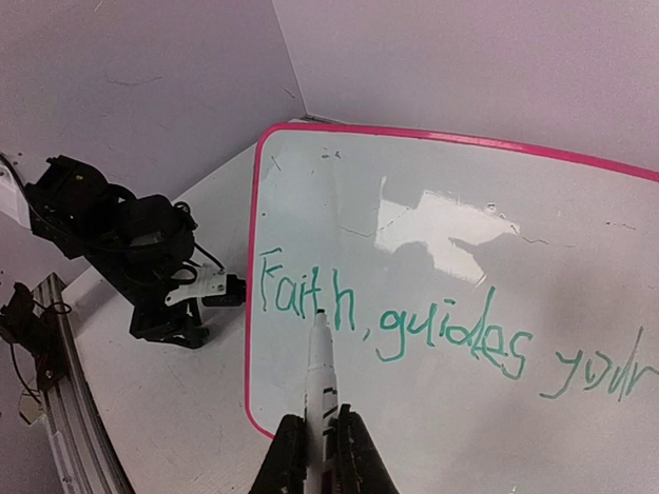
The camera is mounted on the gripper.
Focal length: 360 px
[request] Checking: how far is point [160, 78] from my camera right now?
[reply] Depth: 25.2in.
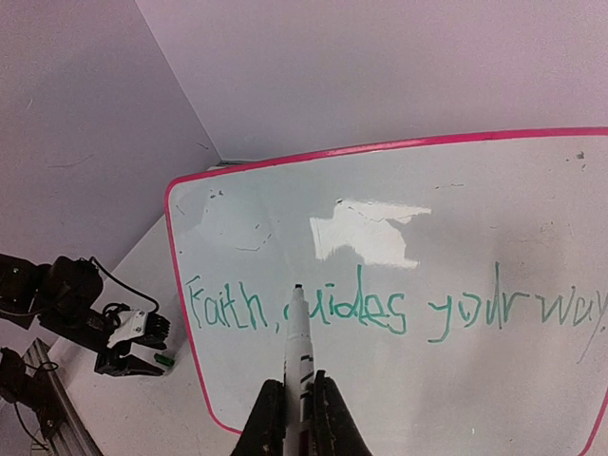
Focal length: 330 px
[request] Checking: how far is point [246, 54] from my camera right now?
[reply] Depth: 24.8in.
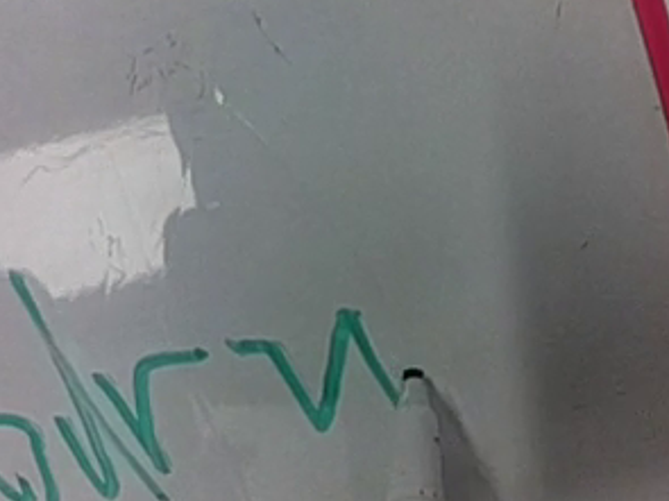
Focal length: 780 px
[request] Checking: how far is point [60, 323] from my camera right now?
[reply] Depth: 5.2in.
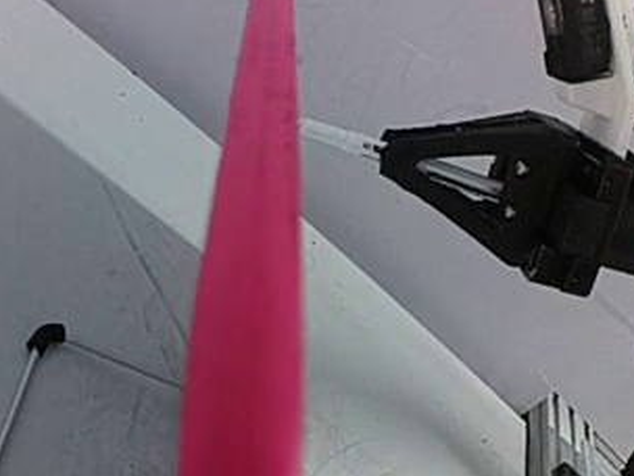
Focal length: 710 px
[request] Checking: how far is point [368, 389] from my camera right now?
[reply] Depth: 21.9in.
